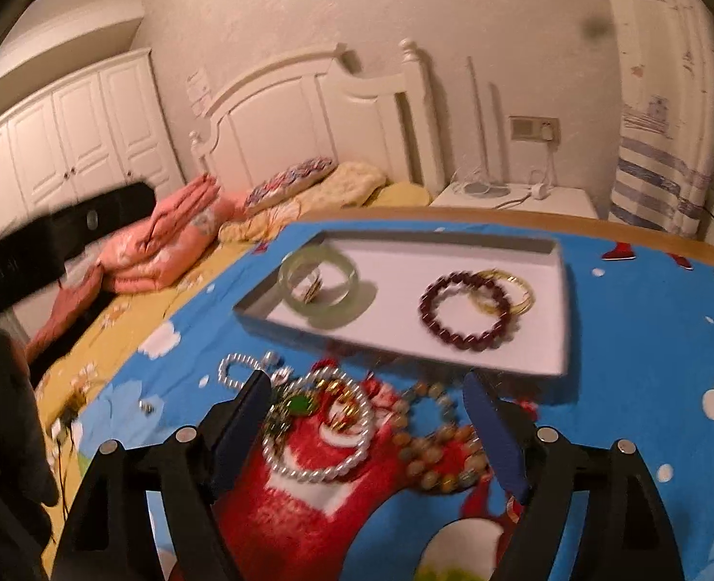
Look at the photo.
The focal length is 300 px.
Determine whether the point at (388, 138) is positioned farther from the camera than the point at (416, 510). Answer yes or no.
Yes.
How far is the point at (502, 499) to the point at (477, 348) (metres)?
0.112m.
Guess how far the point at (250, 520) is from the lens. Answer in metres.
0.135m.
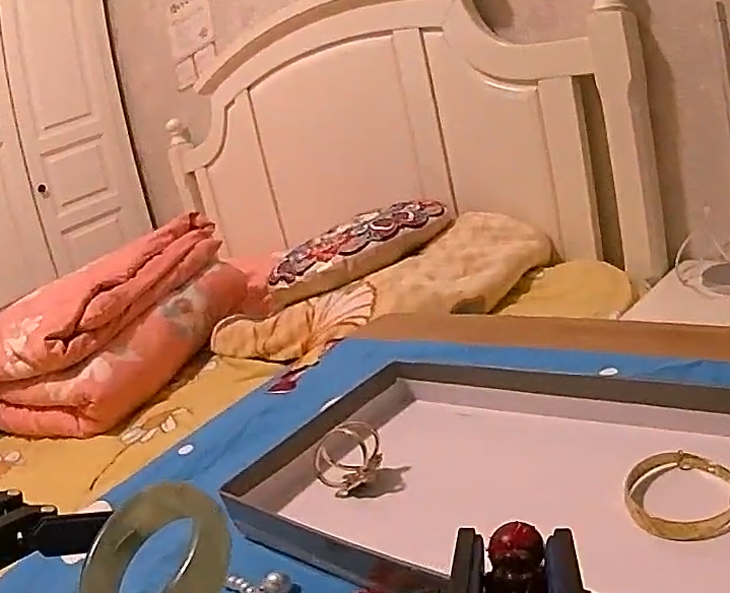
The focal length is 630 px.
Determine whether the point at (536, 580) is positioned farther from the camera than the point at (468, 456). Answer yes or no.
No.
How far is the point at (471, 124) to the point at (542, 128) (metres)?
0.163m.
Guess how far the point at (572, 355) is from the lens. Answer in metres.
0.428m.
